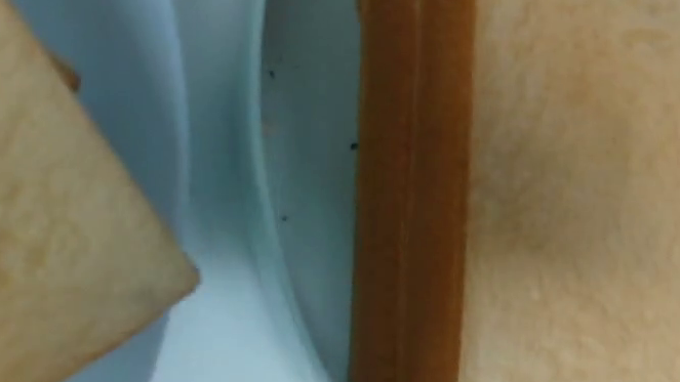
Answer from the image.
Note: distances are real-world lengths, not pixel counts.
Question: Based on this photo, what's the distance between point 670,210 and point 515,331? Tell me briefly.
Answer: Roughly 4.1 centimeters.

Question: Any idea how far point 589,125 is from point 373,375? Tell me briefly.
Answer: Roughly 5.7 centimeters in a straight line.

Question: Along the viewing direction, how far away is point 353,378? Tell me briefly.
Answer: That's 16.6 centimeters.

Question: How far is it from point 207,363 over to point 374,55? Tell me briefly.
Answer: approx 6.5 centimeters

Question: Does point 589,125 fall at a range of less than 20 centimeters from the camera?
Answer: Yes.

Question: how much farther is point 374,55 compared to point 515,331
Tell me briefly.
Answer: 2.6 centimeters behind.

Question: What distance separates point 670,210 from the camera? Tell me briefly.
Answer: I'd estimate 16.9 centimeters.

